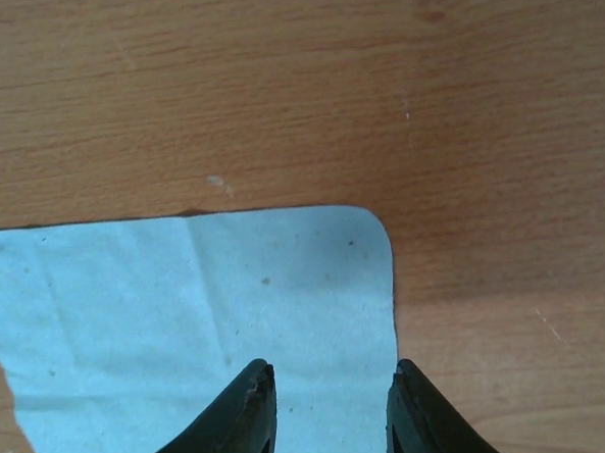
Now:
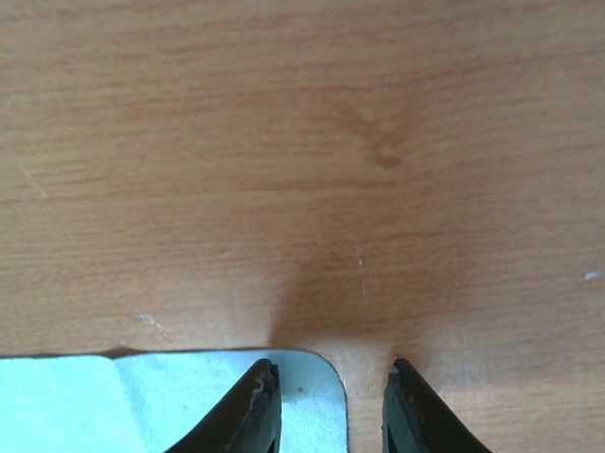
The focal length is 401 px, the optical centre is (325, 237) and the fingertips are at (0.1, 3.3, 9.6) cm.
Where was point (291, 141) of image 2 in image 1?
[347, 2]
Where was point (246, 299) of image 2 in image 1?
[304, 156]
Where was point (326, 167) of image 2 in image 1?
[378, 25]
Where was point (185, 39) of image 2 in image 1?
out of view
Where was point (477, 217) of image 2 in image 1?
[516, 67]
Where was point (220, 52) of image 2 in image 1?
out of view
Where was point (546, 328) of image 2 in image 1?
[582, 176]
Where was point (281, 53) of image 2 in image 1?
out of view
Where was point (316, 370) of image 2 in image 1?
[365, 224]
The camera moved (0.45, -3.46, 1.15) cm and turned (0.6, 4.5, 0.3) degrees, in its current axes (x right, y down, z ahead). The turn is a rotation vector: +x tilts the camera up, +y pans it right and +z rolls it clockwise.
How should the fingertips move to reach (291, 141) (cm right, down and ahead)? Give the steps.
Match in image 1: (347, 2)
Lens distortion: small
Without the rotation = (347, 2) rotated by (-0.6, -4.5, -0.3) degrees = (314, 8)
Parallax in y = 8 − 141 = -133 px
Pixels from centre = 8 − 237 = -229 px
Depth = (focal length × move down − pixels from centre × move ahead) / parallax = (401 × (-3.46) − (-229) × 1.15) / (-133) = (-1387.46 − (-263.35)) / (-133) = -1124.11 / (-133) = 8.5 cm
Right of the camera = (x − centre x) × depth / focal length = (291 − 325) × 8.5 / 401 = -0.7 cm
Down from the camera = (y − centre y) × depth / focal length = (141 − 237) × 8.5 / 401 = -2.0 cm
Offset = (right, down, depth) − fingertips = (-0.7, -2.0, 8.5) − (0.1, 3.3, 9.6) = (-0.8, -5.3, -1.1) cm
Would closing now pinch that exact spot? no
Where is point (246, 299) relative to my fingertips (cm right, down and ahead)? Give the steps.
Match in image 1: (304, 156)
Lens distortion: small
Without the rotation = (304, 156) rotated by (-0.6, -4.5, -0.3) degrees = (272, 160)
Parallax in y = 160 − 299 = -139 px
Pixels from centre = 160 − 237 = -77 px
Depth = (focal length × move down − pixels from centre × move ahead) / parallax = (401 × (-3.46) − (-77) × 1.15) / (-139) = (-1387.46 − (-88.55)) / (-139) = -1298.91 / (-139) = 9.3 cm
Right of the camera = (x − centre x) × depth / focal length = (246 − 325) × 9.3 / 401 = -1.8 cm
Down from the camera = (y − centre y) × depth / focal length = (299 − 237) × 9.3 / 401 = 1.4 cm
Offset = (right, down, depth) − fingertips = (-1.8, 1.4, 9.3) − (0.1, 3.3, 9.6) = (-1.9, -1.9, -0.3) cm
Would closing now pinch that exact spot? maybe
